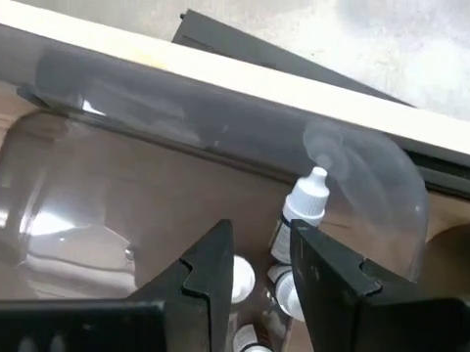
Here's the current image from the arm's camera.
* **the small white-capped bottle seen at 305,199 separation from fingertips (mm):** 35
